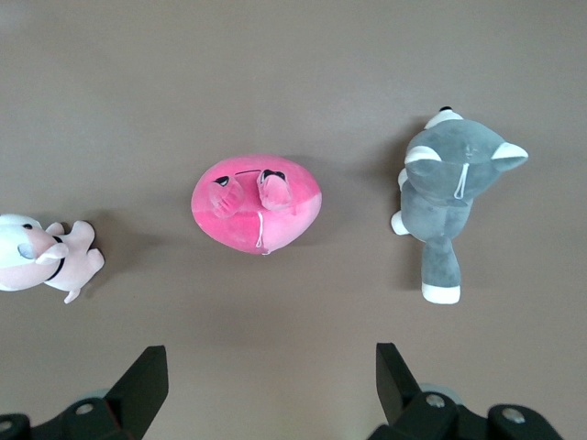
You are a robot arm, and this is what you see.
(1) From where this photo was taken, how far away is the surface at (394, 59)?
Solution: 21.5 in.
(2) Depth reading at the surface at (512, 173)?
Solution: 22.3 in.
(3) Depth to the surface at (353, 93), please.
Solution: 22.1 in.
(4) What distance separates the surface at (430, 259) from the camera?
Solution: 20.2 in.
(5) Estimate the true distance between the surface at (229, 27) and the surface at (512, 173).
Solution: 20.0 in.
